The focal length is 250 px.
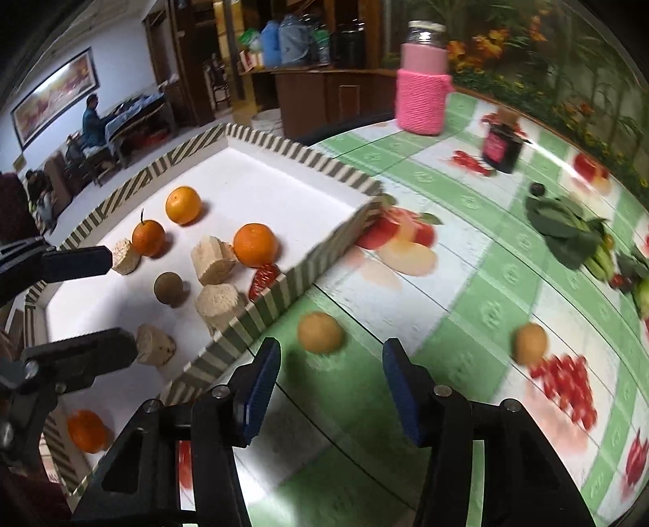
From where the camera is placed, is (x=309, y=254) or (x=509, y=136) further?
(x=509, y=136)

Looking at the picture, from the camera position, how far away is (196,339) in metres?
0.139

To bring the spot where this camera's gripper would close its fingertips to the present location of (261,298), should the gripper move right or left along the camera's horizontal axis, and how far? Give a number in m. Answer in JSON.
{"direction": "left", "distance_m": 0.036}

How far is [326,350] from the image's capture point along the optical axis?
0.426 feet

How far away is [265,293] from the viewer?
12.1 cm

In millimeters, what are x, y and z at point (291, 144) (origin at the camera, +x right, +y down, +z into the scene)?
(-36, -123, 204)

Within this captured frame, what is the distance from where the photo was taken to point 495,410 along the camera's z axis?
64 millimetres

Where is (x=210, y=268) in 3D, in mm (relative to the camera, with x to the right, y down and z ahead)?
(-74, -6, 141)

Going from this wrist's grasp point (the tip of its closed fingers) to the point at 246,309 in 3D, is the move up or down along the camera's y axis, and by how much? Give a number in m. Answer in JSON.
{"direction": "up", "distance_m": 0.022}

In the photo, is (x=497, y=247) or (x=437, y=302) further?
(x=497, y=247)

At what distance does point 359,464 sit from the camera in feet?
0.332

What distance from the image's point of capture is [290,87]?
1.141 meters

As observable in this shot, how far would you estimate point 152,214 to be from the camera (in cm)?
20.5

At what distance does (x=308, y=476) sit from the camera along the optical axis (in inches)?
3.84

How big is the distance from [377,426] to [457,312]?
0.292ft

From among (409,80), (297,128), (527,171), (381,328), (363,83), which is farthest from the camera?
(297,128)

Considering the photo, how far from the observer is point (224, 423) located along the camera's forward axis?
0.063m

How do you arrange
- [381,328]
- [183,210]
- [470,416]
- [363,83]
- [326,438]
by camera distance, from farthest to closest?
[363,83]
[183,210]
[381,328]
[326,438]
[470,416]

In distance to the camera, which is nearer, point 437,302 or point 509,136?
point 437,302

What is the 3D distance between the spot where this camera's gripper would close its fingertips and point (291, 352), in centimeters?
2.7

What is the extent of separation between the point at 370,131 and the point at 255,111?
183.1 cm

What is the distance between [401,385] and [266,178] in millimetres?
219

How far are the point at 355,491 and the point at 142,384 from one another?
14.4 centimetres

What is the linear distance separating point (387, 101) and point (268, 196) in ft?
4.023

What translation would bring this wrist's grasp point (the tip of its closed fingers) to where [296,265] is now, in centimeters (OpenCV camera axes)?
(-2.0, -4.4, 0.2)

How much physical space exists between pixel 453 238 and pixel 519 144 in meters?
0.210

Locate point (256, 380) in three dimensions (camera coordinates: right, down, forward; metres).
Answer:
(-0.027, 0.037, 0.083)
